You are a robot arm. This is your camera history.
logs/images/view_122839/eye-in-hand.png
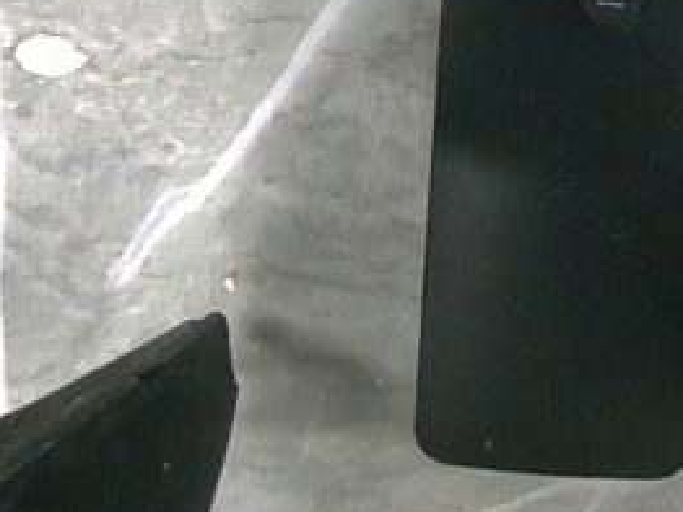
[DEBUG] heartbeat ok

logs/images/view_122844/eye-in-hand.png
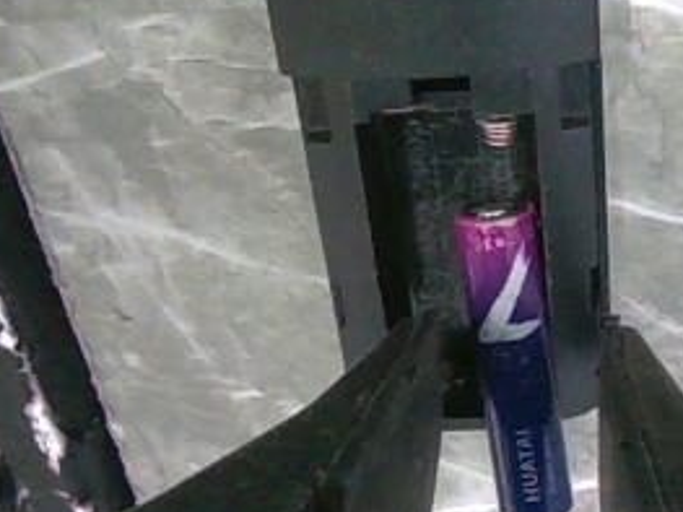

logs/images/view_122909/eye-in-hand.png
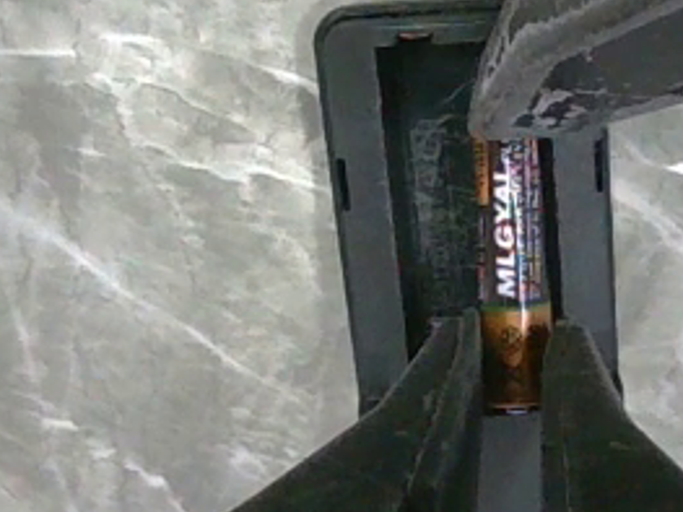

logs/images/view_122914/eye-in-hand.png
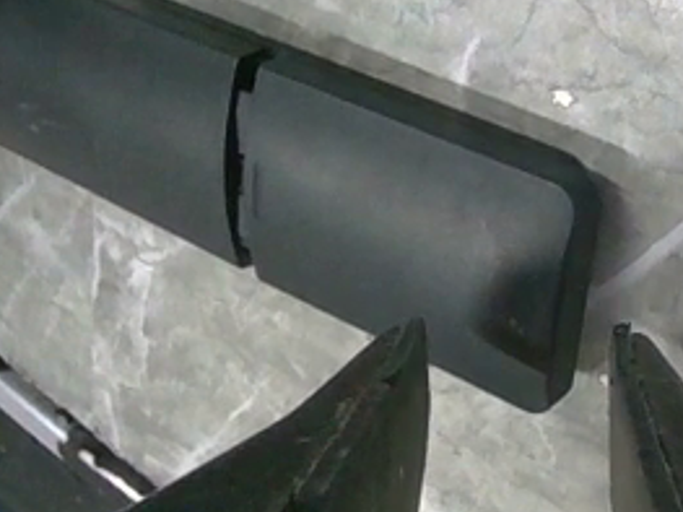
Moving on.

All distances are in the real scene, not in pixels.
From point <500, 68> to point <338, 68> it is 2.8 cm.
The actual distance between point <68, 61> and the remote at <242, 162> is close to 4.0 cm.
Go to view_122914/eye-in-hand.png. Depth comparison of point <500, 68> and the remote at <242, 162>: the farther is the remote at <242, 162>.
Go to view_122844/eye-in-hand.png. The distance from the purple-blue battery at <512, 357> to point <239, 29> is 5.4 cm.
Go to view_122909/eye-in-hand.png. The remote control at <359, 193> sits 15.9 cm from the camera.
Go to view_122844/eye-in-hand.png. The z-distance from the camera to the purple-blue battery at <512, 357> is 14.5 cm.
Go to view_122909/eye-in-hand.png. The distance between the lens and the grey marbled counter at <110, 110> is 16.3 cm.
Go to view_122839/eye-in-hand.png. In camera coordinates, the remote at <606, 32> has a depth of 12.6 cm.
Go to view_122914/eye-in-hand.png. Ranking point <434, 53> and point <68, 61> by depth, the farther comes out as point <68, 61>.
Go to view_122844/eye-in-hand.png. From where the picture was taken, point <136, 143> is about 16.1 cm away.
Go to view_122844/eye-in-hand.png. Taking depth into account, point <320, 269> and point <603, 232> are 4.3 cm apart.
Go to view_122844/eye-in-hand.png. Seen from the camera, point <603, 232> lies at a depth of 14.2 cm.
